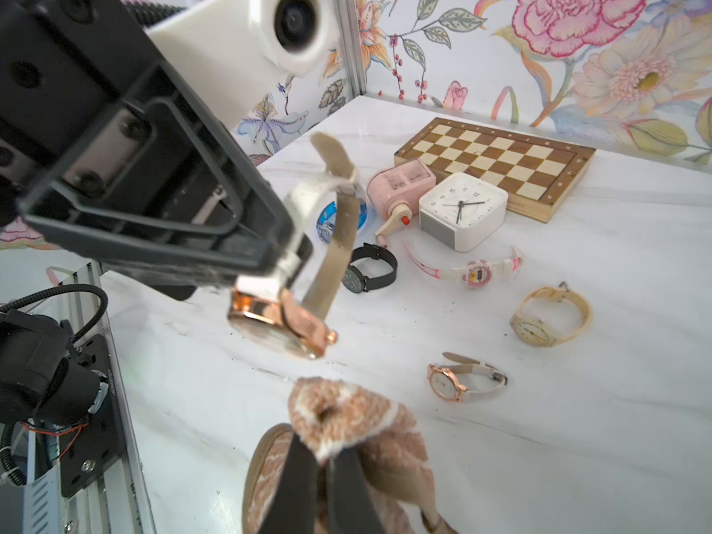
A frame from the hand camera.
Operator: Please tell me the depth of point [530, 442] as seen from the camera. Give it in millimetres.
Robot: It's 279 mm away.
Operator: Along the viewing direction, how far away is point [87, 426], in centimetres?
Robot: About 33.7 cm.
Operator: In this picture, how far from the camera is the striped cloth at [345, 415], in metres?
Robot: 0.076 m or so.
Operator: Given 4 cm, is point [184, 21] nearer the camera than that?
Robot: No.
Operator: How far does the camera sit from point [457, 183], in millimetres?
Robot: Point [457, 183] sits about 434 mm away.
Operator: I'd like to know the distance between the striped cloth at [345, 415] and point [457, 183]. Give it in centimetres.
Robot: About 41.1 cm, straight-line.
